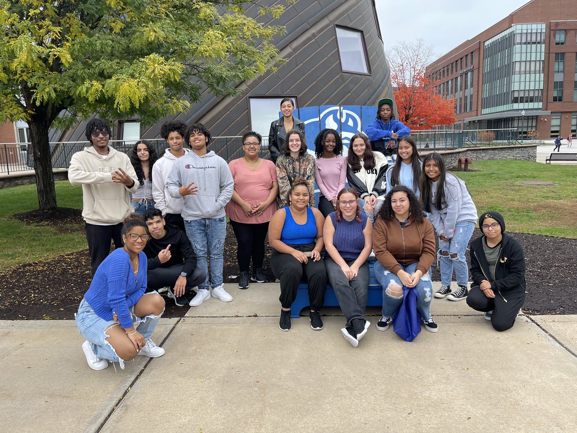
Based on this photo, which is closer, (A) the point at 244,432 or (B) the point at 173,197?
(A) the point at 244,432

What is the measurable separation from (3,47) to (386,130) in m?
5.42

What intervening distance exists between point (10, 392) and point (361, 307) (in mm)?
2902

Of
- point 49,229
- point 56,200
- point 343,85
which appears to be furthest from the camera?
point 343,85

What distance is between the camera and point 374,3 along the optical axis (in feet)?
72.4

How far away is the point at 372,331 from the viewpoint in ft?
13.1

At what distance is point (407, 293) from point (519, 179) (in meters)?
15.2

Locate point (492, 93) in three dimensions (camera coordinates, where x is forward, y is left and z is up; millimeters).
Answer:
(70438, -33667, 20312)

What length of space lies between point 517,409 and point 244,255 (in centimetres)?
335

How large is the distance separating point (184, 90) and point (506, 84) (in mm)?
68759

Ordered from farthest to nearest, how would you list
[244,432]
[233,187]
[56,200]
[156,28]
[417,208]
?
[56,200] → [156,28] → [233,187] → [417,208] → [244,432]

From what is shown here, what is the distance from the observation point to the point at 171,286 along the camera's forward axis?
473 centimetres

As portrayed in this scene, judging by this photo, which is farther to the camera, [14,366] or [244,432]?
[14,366]

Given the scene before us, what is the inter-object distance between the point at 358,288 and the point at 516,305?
1441mm

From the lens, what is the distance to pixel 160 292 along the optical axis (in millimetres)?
5051

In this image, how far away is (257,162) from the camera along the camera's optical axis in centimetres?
519

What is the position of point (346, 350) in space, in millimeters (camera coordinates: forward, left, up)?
(3623, -493, -1143)

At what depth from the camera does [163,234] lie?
4.55 meters

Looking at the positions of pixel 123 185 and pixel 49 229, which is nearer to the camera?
pixel 123 185

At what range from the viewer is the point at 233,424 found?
2678 mm

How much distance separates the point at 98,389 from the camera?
10.2 ft

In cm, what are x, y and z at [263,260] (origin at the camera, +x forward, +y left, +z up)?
(652, 38, -67)

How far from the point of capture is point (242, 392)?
302 centimetres
